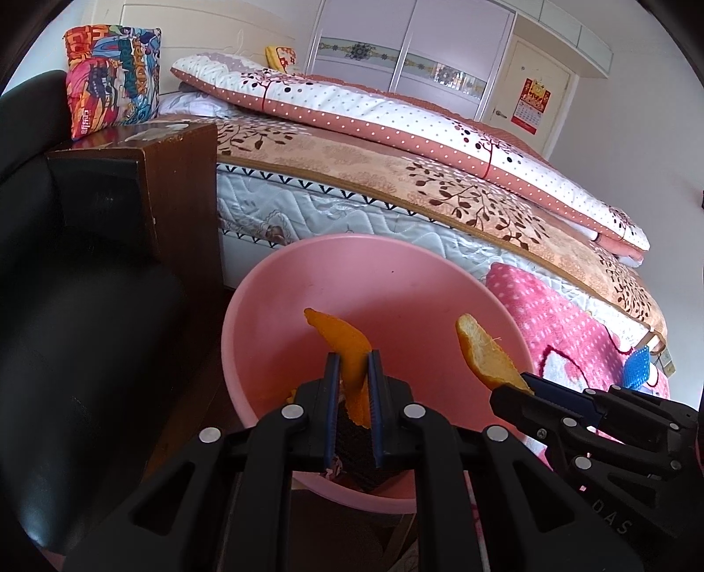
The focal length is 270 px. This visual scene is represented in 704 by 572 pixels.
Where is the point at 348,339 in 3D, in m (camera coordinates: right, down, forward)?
(-0.002, 0.023, 0.128)

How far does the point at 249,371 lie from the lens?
0.153 metres

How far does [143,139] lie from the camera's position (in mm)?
275

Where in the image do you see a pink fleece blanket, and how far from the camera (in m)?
(572, 335), 0.268 m

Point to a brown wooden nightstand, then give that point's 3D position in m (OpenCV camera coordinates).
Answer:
[176,198], at (-0.288, -0.149, 0.356)

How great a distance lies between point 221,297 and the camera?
2.099 ft

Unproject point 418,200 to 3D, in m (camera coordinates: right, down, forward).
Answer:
(0.116, -0.159, 0.453)

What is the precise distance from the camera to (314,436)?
2.86 inches

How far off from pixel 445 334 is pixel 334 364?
0.559 ft

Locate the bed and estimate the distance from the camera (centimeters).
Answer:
[396,189], 45.5 centimeters

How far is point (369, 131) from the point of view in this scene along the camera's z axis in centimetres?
59.4

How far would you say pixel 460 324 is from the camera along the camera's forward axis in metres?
0.150

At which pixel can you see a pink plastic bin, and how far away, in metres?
(273, 286), 0.196 metres

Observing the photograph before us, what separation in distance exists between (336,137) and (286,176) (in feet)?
0.697

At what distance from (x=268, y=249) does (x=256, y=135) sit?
10.36 inches

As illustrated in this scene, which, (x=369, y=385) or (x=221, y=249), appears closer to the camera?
(x=369, y=385)

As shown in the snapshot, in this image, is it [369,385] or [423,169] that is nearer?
[369,385]

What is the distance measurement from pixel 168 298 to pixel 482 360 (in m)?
0.422

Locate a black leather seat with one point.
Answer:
(66,308)

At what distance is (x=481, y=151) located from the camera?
0.580 m

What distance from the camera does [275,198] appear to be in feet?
1.652

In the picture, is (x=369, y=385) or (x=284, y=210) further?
(x=284, y=210)
